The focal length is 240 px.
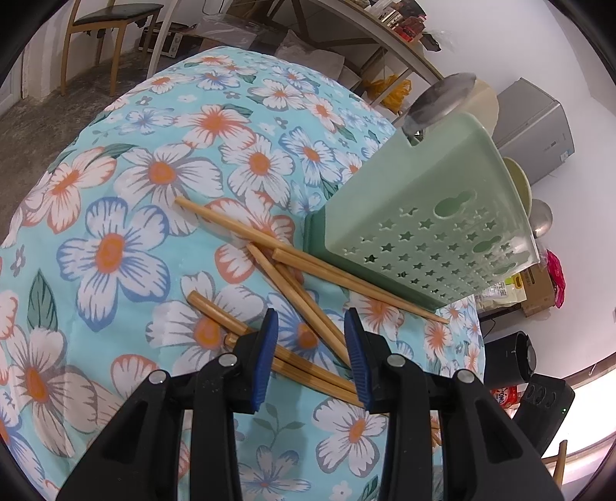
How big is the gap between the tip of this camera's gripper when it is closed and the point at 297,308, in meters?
0.013

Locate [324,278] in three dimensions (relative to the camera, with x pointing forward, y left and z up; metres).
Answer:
(0.156, -0.011, -0.012)

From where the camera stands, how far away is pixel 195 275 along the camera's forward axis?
114 mm

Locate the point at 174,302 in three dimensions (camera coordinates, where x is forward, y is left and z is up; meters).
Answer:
(0.102, 0.066, -0.021)

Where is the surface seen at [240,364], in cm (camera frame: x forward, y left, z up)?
(7.8, 2.5, -3.8)

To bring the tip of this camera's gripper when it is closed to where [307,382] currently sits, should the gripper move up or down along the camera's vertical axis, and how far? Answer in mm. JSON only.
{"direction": "down", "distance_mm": 36}

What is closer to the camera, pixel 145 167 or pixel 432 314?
pixel 145 167

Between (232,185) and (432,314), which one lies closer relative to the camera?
(232,185)

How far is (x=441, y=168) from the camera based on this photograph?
0.306ft

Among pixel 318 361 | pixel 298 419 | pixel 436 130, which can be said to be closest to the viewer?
pixel 436 130

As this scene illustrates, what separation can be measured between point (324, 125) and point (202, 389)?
280mm

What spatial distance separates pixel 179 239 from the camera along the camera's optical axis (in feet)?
0.383

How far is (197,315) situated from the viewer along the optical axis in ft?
0.351

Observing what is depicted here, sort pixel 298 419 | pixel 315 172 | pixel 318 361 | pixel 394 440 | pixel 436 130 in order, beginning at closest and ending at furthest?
pixel 394 440 → pixel 436 130 → pixel 298 419 → pixel 318 361 → pixel 315 172

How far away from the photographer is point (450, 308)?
0.882ft

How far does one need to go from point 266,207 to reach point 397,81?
56.47 inches

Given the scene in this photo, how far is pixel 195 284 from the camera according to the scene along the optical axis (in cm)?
11.3

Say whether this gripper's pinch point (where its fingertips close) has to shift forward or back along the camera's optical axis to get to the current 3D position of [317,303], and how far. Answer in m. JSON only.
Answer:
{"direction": "forward", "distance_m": 0.022}

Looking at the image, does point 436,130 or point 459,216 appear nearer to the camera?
point 436,130

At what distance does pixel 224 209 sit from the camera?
130 mm

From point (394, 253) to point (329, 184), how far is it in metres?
0.100

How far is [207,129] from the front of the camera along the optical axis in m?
0.148

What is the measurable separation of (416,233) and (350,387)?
106mm

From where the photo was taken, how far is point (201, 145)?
0.137 m

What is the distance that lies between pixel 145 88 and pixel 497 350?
1831 mm

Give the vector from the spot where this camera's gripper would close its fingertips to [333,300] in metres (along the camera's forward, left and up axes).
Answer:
(0.029, -0.017, 0.007)

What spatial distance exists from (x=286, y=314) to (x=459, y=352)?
0.249m
